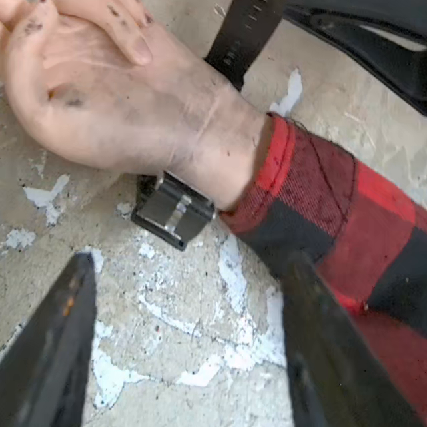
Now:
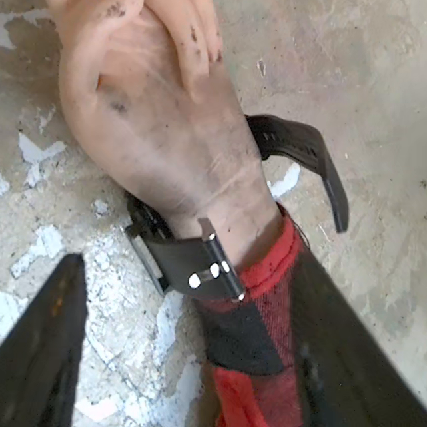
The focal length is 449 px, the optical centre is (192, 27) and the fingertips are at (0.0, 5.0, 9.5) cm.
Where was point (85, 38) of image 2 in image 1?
[16, 64]
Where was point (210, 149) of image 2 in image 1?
[178, 96]
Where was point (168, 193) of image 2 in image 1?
[156, 152]
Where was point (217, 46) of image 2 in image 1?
[143, 11]
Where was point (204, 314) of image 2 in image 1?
[250, 241]
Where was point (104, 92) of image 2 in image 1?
[56, 99]
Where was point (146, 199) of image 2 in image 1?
[144, 169]
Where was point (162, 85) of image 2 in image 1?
[111, 69]
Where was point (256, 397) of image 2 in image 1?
[327, 279]
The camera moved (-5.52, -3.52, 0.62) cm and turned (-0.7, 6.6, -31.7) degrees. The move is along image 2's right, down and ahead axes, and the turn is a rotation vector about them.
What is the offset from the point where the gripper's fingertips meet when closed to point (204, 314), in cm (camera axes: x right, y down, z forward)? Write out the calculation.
Match in image 1: (250, 241)
Lens distortion: small
Corrected for the turn = (250, 241) rotated by (0.7, -6.6, 31.7) degrees = (81, 221)
Parallax in x = 81 - 204 = -123 px
Pixels from centre = 81 - 192 = -111 px
Depth = (focal length * move right - pixels from centre * move ahead) / parallax = (449 * (-5.52) - (-111) * 0.62) / (-123) = (-2478.48 - (-68.82)) / (-123) = -2409.66 / (-123) = 19.6 cm
Right of the camera ≈ 0.5 cm
Down from the camera ≈ 11.7 cm
From the fingertips = (right, down, depth) - fingertips = (0.5, 11.7, 19.6) - (0.0, 5.0, 9.5) = (0.5, 6.7, 10.1) cm
Is that point where the fingertips would close? no
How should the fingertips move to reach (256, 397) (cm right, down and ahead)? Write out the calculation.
Match in image 1: (327, 279)
Lens distortion: small
Corrected for the turn = (327, 279) rotated by (0.7, -6.6, 31.7) degrees = (127, 289)
Parallax in x = 127 - 256 = -129 px
Pixels from centre = 127 - 192 = -65 px
Depth = (focal length * move right - pixels from centre * move ahead) / parallax = (449 * (-5.52) - (-65) * 0.62) / (-129) = (-2478.48 - (-40.3)) / (-129) = -2438.18 / (-129) = 18.9 cm
Right of the camera ≈ 2.7 cm
Down from the camera ≈ 14.6 cm
From the fingertips = (right, down, depth) - fingertips = (2.7, 14.6, 18.9) - (0.0, 5.0, 9.5) = (2.7, 9.6, 9.4) cm
Is that point where the fingertips would close? no
